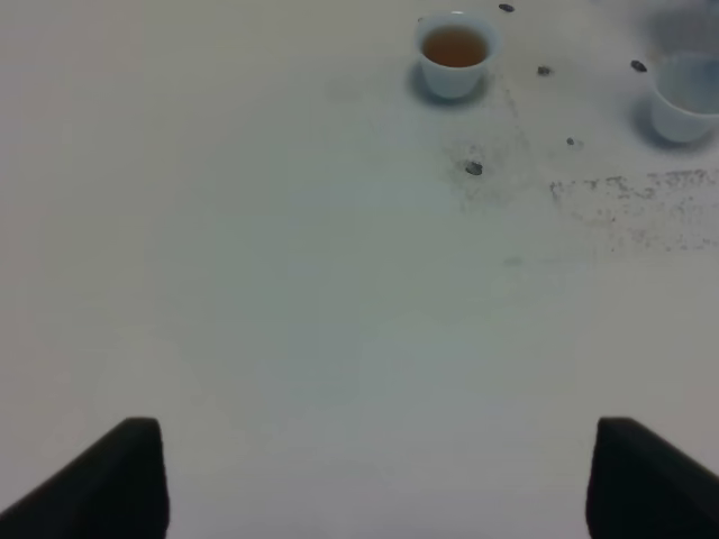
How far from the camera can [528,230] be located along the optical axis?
1.450ft

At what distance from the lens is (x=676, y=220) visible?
1.469 ft

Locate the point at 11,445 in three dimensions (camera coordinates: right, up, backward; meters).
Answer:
(-0.186, -0.090, -0.361)

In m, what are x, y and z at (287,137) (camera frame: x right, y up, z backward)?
(-0.056, 0.096, -0.482)

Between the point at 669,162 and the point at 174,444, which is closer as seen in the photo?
the point at 174,444

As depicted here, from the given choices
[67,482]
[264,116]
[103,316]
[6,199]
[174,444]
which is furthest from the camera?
[264,116]

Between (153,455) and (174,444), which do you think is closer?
(153,455)

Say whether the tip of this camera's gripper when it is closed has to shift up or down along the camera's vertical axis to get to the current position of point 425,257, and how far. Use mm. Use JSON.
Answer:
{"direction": "up", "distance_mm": 40}

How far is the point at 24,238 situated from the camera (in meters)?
0.432

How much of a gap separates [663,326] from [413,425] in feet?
0.530

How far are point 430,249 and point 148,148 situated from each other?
20.8 centimetres

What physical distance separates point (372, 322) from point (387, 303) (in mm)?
16

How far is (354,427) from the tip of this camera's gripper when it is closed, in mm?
251

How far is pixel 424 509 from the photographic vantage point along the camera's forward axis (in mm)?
345

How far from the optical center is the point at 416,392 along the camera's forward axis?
0.380 metres

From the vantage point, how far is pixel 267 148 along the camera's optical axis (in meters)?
0.476

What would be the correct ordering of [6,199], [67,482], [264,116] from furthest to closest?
[264,116] > [6,199] > [67,482]

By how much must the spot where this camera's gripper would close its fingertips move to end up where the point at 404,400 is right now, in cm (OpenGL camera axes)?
(1.8, -4.0, -25.3)

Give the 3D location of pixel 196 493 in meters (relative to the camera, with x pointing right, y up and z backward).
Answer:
(-0.086, -0.112, -0.349)

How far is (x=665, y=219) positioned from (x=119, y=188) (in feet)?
1.178

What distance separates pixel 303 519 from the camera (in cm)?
34.2

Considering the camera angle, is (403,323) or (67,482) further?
(403,323)

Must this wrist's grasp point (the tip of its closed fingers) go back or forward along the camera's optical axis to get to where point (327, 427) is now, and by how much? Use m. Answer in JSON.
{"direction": "forward", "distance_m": 0.245}

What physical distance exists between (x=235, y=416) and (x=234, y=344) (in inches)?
1.72

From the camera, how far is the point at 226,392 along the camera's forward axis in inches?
14.91

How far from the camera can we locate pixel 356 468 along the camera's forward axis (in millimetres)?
356
